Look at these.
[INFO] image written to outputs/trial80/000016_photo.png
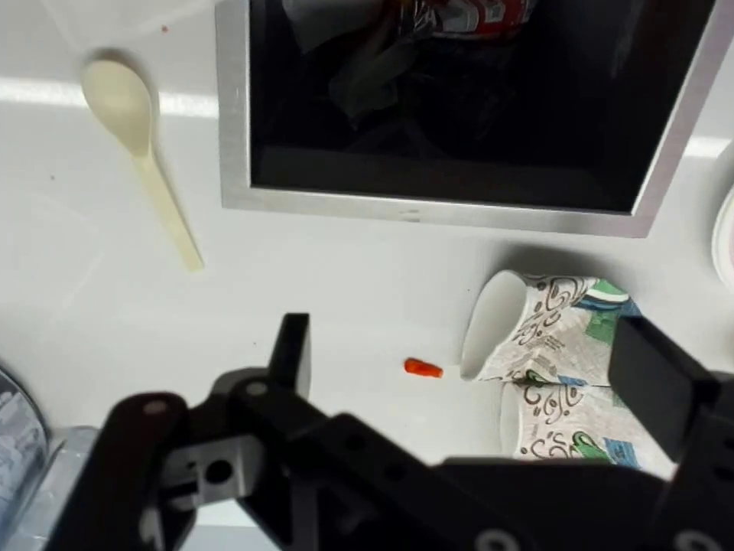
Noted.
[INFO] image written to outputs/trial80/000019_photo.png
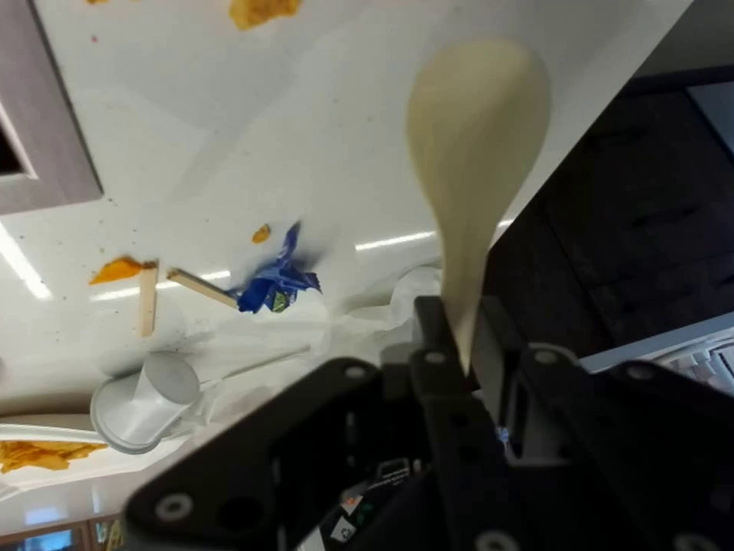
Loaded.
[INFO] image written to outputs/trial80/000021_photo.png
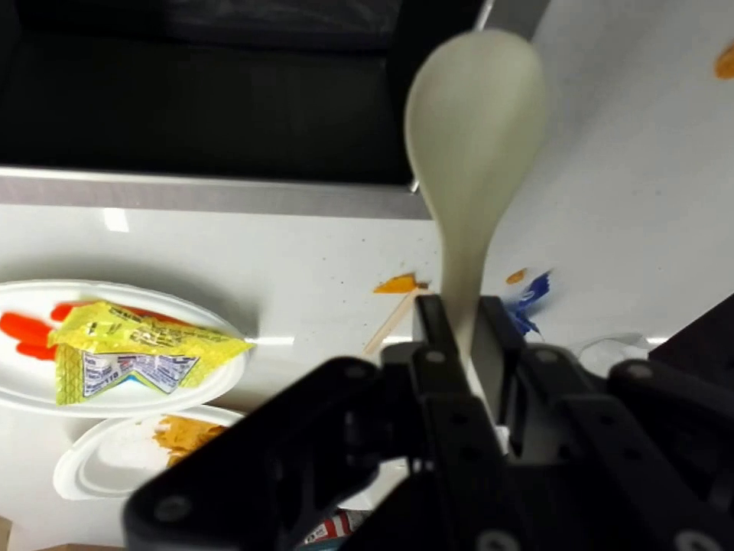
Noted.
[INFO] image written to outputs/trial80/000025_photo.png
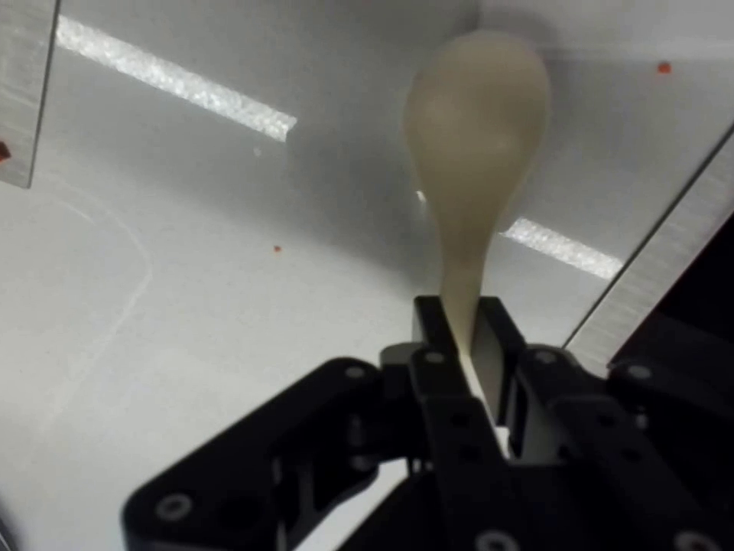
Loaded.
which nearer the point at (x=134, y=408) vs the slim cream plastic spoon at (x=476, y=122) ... slim cream plastic spoon at (x=476, y=122)
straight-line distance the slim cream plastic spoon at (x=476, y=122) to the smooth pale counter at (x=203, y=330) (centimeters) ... 11.3
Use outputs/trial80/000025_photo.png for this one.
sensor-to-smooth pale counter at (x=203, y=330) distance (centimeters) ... 19.2
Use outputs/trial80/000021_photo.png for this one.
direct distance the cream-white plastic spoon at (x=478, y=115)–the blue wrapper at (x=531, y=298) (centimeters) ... 16.1
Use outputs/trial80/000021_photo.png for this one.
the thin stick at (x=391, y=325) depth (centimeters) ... 31.4
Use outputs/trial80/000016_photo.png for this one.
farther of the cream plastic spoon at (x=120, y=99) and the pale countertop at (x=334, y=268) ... pale countertop
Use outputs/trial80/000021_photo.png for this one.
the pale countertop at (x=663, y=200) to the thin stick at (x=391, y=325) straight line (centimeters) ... 14.7
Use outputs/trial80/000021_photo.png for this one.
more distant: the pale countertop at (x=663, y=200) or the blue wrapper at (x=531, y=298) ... blue wrapper
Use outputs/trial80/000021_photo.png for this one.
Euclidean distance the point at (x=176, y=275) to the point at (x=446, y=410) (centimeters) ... 18.0
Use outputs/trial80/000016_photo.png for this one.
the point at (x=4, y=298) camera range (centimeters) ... 39.5
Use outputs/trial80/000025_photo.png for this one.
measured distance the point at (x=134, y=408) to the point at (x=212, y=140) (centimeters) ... 11.0
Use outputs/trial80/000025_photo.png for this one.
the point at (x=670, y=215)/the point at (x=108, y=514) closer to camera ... point at (x=670, y=215)
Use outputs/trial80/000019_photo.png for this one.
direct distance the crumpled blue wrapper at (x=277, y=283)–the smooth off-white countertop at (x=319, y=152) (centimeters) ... 9.4
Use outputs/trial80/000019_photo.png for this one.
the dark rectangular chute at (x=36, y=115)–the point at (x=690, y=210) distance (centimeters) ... 181.2
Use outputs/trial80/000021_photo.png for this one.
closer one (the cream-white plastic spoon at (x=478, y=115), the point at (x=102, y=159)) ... cream-white plastic spoon at (x=478, y=115)
